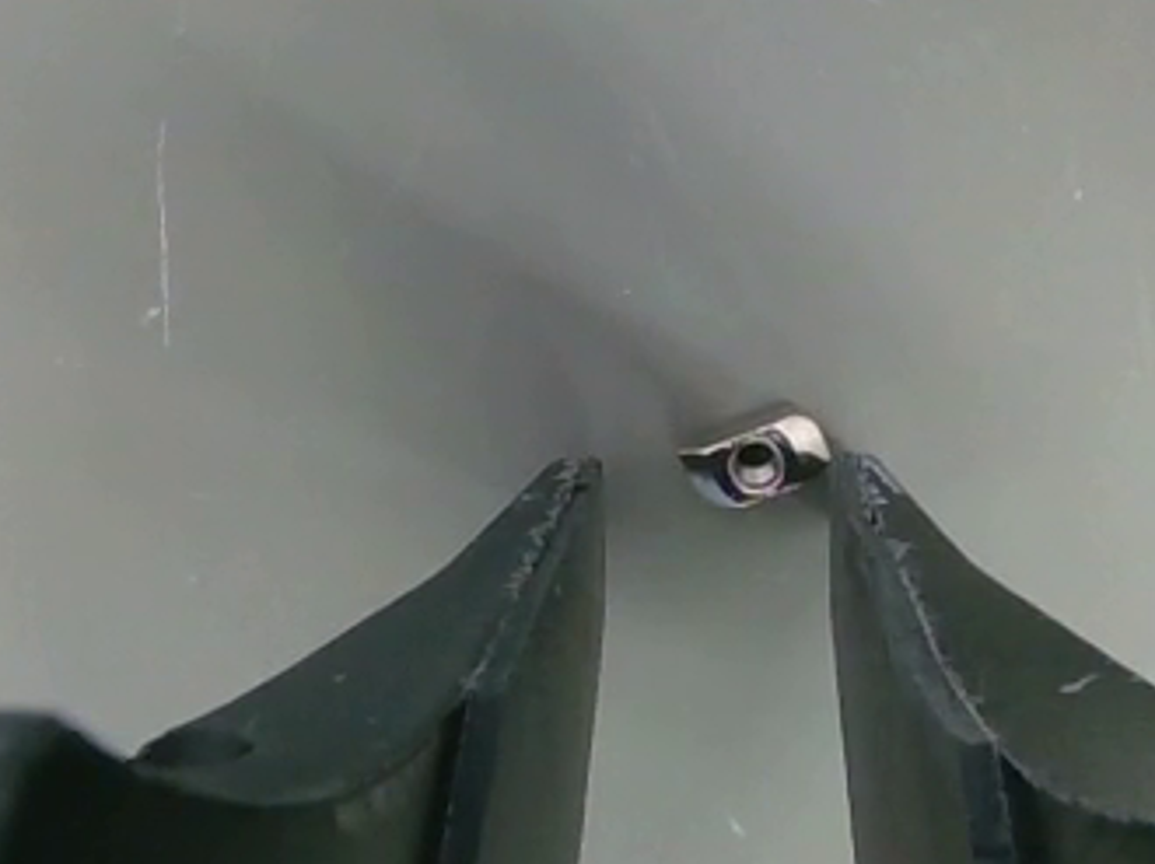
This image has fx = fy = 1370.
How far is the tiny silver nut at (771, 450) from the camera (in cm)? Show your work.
Physical span ≈ 1.5 cm
Endpoints: (697, 488), (819, 427)
Span in the image = √((819 − 697)² + (488 − 427)²) = 136 px
Depth = focal length × physical span ÷ span in the image = 1370 × 1.5 ÷ 136 = 15.1 cm
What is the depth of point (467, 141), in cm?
13.9
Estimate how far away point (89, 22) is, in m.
0.14
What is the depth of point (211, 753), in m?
0.07
